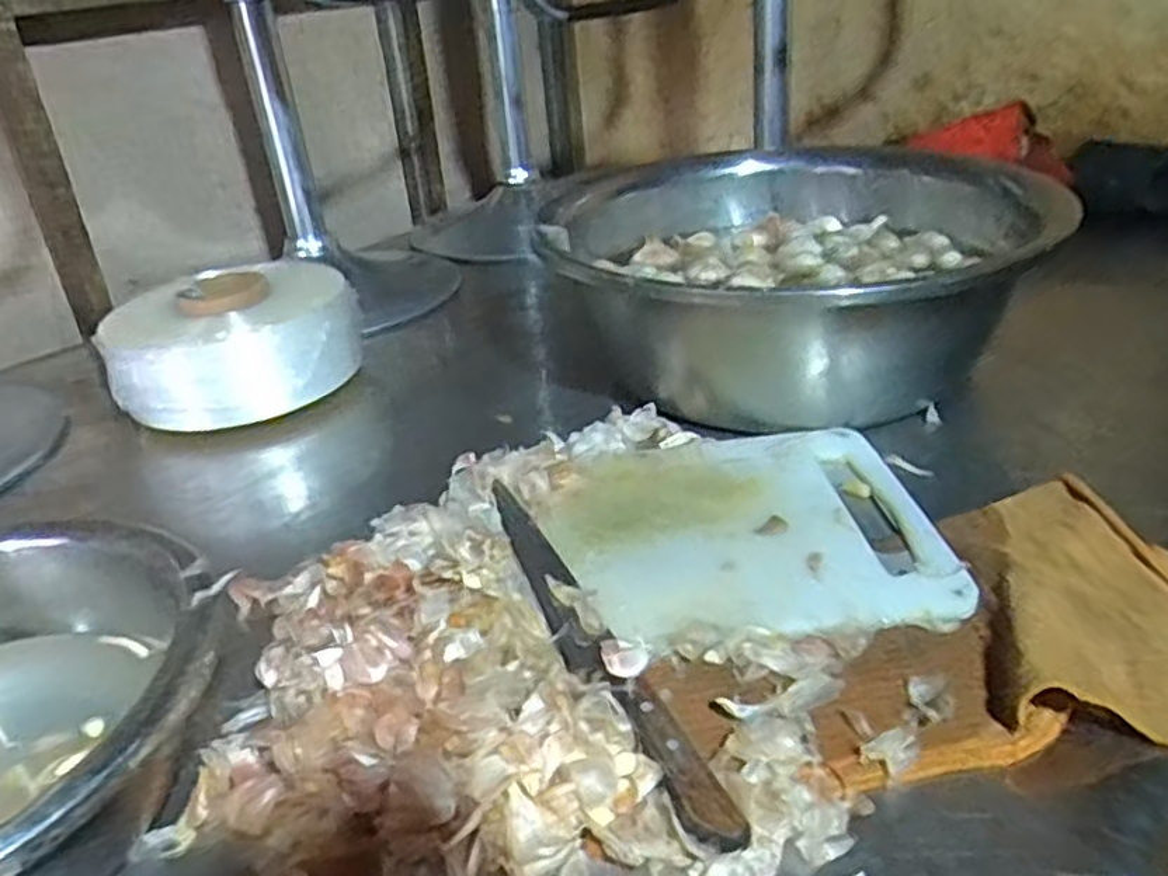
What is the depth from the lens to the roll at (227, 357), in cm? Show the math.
Edge pixels: (106, 379), (361, 316)
True size across the view ≈ 27.0 cm
Size in pixels = √((361 - 106)² + (379 - 316)²) = 263 px
Focal length ≈ 870 px
Distance from the camera = focal length × true size / size in pixels = 870 × 27.0 / 263 = 89.3 cm
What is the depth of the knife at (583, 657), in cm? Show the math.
Edge pixels: (492, 488), (745, 844)
True size across the view ≈ 26.9 cm
Size in pixels = √((745 - 492)² + (844 - 488)²) = 437 px
Distance from the camera = focal length × true size / size in pixels = 870 × 26.9 / 437 = 53.6 cm
